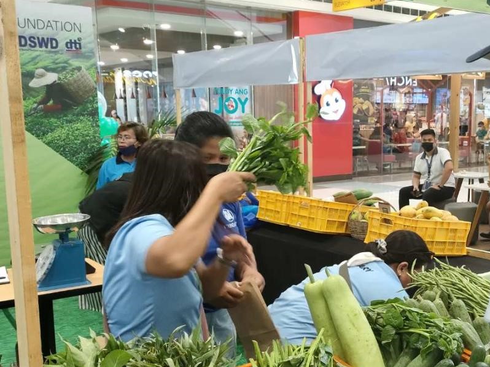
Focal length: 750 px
The scene depth at the yellow plastic crate @ (425,230) is 13.4ft.
